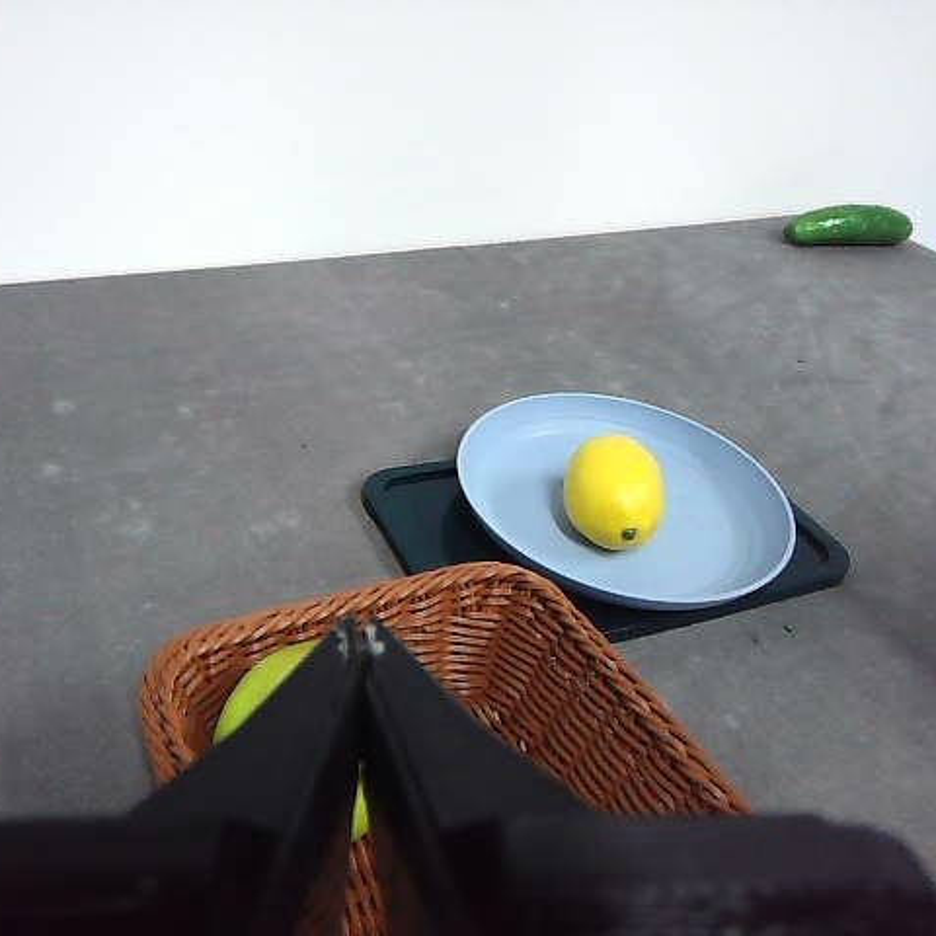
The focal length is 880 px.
Question: Is the left half of the image free of the yellow lemon?
Answer: Yes.

Question: Would nudging the camera leftward bring the yellow lemon closer to the middle of the view?
Answer: No.

Question: To slide the light blue plate seen at [716, 548] away from the centre of the photo, which side of it should you push on, left or right?
Answer: Left.

